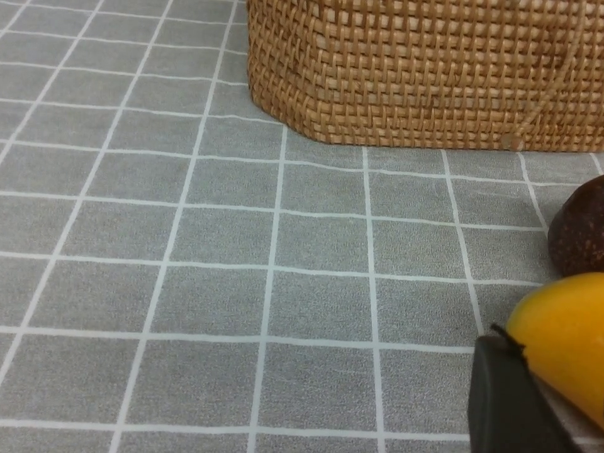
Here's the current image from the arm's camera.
I want to know how far the surface at (266, 162) is from the mango seen at (598, 320). Tell me briefly. -> Straight line: 0.189 meters.
Less than 0.5 meters between the lens and the surface at (215, 250)? Reply YES or NO. -> YES
The mango seen at (598, 320) — depth? Tell me briefly. -> Looks like 0.193 meters.
